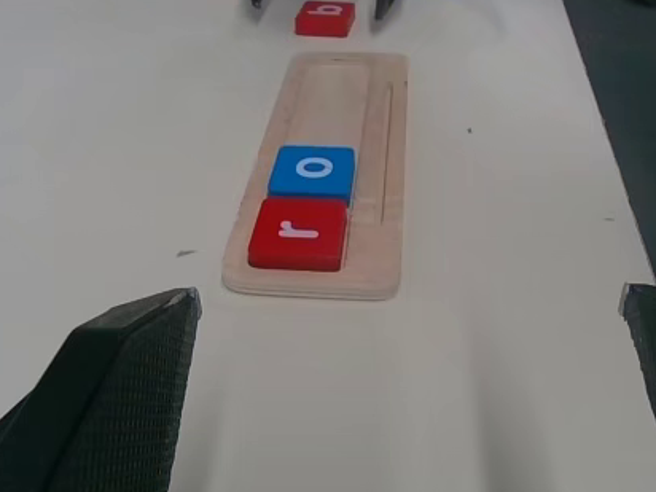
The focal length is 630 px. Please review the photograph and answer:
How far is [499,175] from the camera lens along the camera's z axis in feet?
0.783

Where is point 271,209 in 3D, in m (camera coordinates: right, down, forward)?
(-0.018, -0.012, 0.210)

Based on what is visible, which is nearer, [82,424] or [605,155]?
[82,424]

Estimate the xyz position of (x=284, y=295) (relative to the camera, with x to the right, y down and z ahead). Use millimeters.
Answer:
(-13, 15, 196)

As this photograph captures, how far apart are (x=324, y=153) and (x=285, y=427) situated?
10.9 cm

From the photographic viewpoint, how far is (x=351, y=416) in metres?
0.163

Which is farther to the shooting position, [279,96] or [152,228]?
[279,96]

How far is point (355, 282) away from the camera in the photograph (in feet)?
0.632

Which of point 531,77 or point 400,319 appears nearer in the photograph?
point 400,319

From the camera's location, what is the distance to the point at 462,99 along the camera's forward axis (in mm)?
281

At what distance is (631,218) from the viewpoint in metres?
0.218

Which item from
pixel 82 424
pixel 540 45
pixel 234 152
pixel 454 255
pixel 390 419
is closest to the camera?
pixel 82 424

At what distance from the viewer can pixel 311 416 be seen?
0.164m

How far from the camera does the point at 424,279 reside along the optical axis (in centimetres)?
20.0

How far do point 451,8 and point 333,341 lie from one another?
0.818 ft

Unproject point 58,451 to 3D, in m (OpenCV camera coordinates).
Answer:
(-0.026, 0.020, 0.062)

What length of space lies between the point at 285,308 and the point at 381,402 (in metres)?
0.045

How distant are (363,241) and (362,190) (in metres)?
0.026

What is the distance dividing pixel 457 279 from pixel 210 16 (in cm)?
23.6

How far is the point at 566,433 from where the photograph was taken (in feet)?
0.512

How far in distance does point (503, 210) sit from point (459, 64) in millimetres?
113

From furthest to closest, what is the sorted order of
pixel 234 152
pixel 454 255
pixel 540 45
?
pixel 540 45, pixel 234 152, pixel 454 255

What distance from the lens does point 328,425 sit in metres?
0.161
